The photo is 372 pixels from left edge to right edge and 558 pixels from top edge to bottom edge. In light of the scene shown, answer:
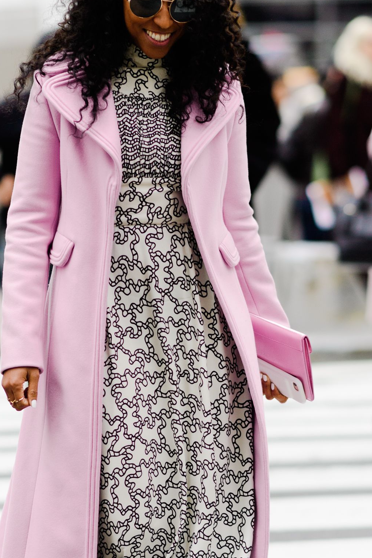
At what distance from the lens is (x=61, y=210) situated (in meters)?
7.04

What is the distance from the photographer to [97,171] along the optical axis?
22.8 ft

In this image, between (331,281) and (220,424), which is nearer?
(220,424)

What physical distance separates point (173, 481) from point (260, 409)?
0.84 feet

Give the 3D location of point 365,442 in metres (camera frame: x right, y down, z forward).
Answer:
(0.95, 0.86, 17.03)

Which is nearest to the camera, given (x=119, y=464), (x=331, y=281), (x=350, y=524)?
(x=119, y=464)

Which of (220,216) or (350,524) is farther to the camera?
(350,524)

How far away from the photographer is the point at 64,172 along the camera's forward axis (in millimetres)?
6985

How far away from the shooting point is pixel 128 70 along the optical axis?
713 centimetres

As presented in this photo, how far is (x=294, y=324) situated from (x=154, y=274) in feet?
57.3

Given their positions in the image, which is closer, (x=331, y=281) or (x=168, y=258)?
(x=168, y=258)

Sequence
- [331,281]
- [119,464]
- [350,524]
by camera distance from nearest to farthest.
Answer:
[119,464]
[350,524]
[331,281]

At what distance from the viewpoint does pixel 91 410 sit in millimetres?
6888

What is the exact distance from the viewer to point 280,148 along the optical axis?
27088mm

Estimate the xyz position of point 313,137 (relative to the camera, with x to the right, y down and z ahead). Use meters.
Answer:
(1.05, -1.17, 26.78)

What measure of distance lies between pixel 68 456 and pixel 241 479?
0.42 metres

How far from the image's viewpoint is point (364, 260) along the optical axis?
1636cm

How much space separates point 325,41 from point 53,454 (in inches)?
2861

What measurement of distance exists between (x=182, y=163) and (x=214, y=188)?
0.39 feet

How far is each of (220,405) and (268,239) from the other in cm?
1901

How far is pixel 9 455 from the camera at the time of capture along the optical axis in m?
16.1

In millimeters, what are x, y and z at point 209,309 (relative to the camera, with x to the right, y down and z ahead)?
(51, 66, 7066)

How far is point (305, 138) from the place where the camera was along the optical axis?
27.0m
